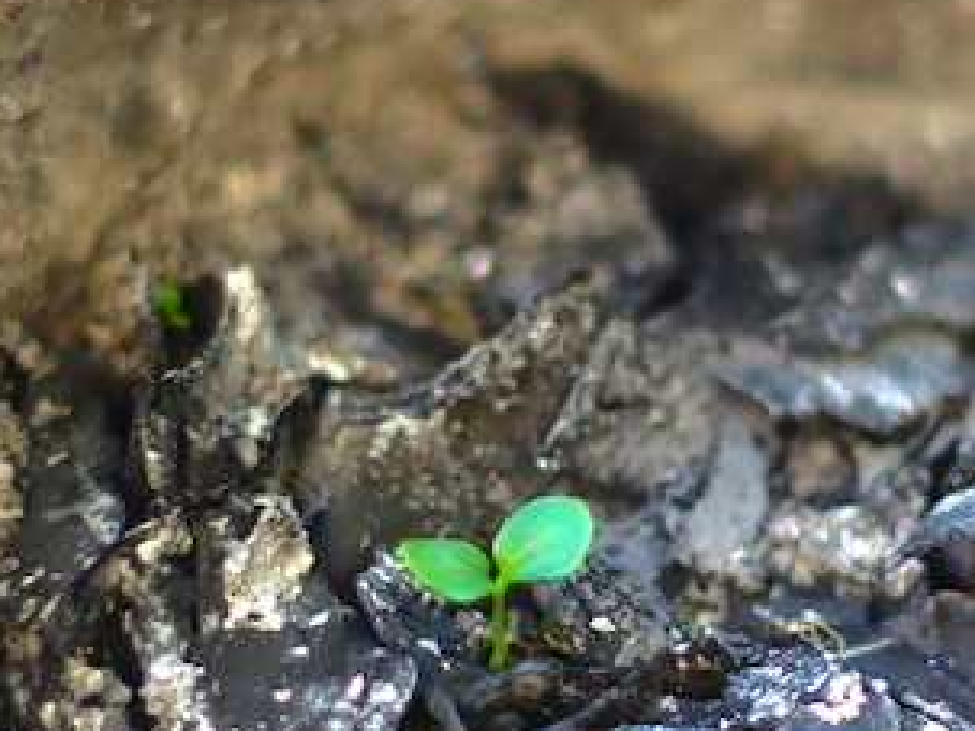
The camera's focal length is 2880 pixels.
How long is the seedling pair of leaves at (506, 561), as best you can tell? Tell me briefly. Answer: Estimated 14 millimeters.
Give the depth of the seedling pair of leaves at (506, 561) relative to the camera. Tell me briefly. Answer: It's about 228 millimeters away.
